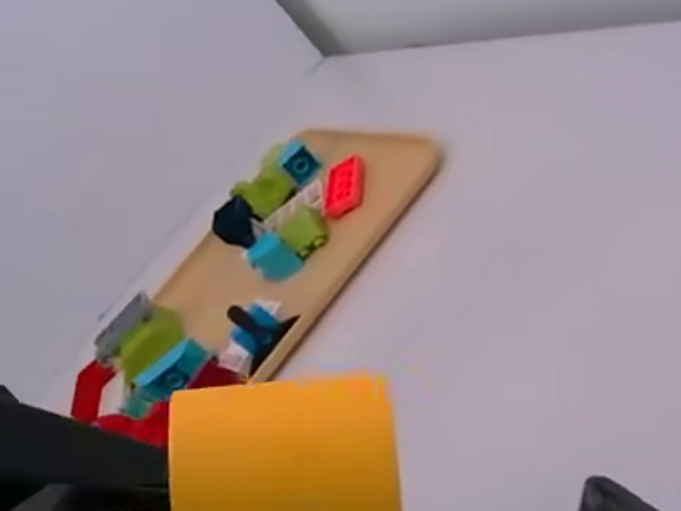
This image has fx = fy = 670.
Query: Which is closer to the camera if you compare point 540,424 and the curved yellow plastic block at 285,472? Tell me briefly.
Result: It's the curved yellow plastic block at 285,472.
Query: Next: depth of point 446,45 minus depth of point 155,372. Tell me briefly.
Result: It's 165 mm deeper.
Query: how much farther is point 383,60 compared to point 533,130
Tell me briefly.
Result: Roughly 270 mm farther from the camera.
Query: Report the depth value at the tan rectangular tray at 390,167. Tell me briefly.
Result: Approximately 570 mm.
